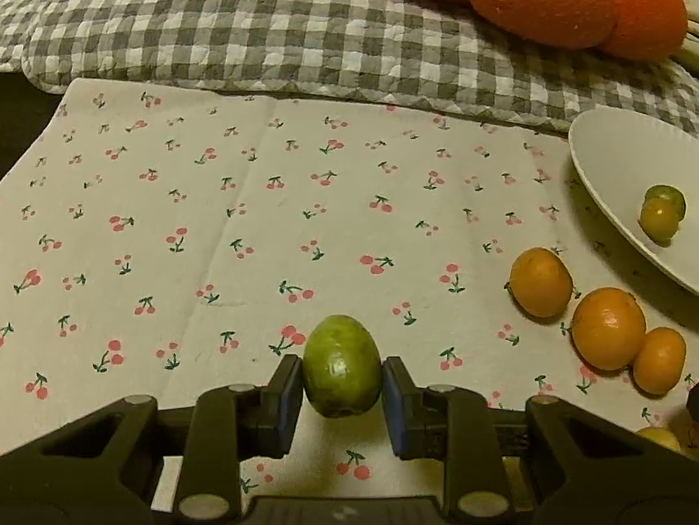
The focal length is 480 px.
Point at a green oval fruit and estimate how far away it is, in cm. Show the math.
Pixel: (340, 354)
Endpoints: (337, 315), (345, 416)
Size in the image = √((345 − 337)² + (416 − 315)²) = 101 px
Physical size ≈ 3.3 cm
Distance = focal length × physical size ÷ size in the image = 480 × 3.3 ÷ 101 = 15.7 cm
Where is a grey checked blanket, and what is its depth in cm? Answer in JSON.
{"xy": [280, 9], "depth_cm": 35.4}
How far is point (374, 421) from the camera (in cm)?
19.9
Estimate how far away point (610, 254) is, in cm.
27.5
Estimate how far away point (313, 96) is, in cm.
36.2
